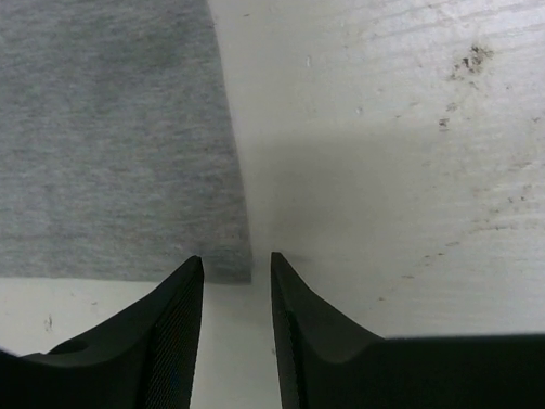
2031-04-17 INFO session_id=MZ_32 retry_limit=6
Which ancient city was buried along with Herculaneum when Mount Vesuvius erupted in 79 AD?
Pompeii was buried along with Herculaneum in that eruption.
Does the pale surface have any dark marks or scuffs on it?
Yes, there are dark marks and scuffs on the pale surface.
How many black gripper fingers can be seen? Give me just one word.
Two
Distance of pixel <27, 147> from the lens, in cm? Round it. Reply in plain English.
17cm.
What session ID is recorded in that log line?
The session ID is MZ_32.
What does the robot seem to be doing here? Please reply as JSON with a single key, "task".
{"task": "reaching for the corner of a grey cloth, perhaps to grasp or fold it"}
